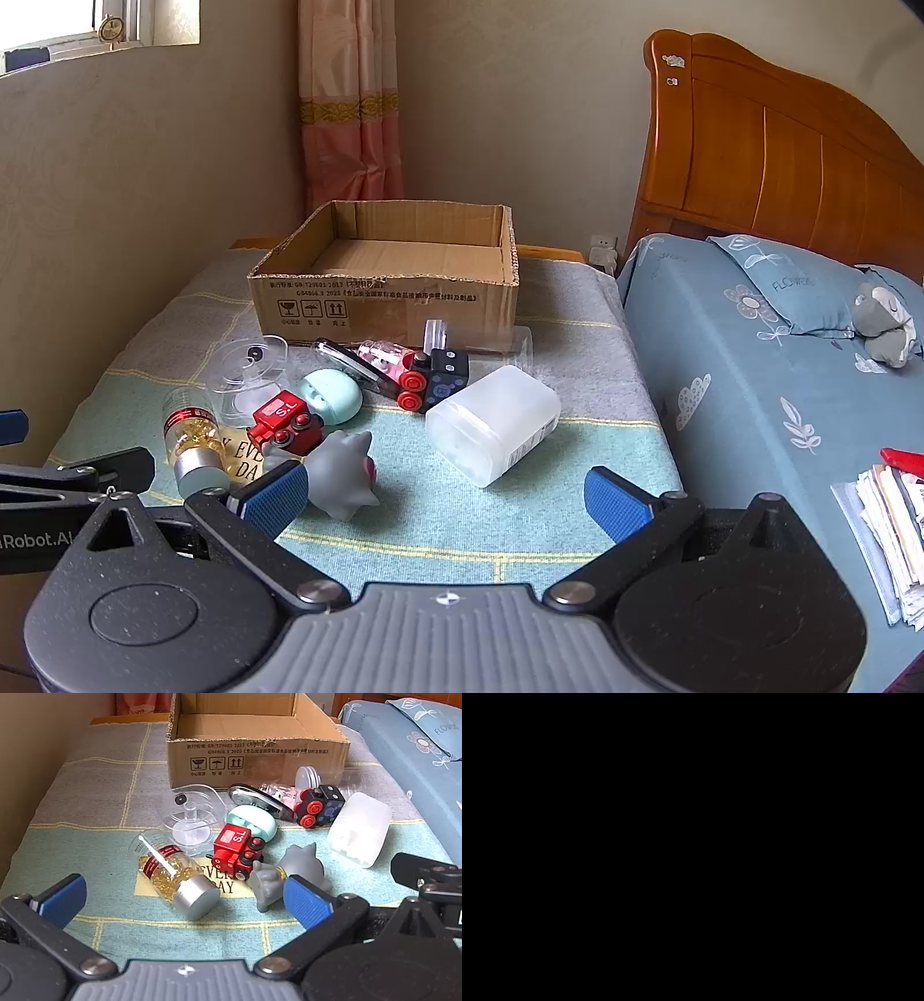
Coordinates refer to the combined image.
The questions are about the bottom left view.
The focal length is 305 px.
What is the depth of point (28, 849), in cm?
33.1
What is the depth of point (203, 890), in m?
0.24
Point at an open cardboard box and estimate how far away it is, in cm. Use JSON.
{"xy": [254, 744], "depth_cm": 36.8}
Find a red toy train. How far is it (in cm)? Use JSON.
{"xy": [238, 849], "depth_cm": 29.4}
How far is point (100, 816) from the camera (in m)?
0.38
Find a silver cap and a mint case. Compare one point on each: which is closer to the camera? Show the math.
Silver cap: pixel (197, 898), depth ≈ 24.0 cm
Mint case: pixel (254, 821), depth ≈ 33.4 cm
Compare the depths: 24.0 < 33.4
Closer: silver cap
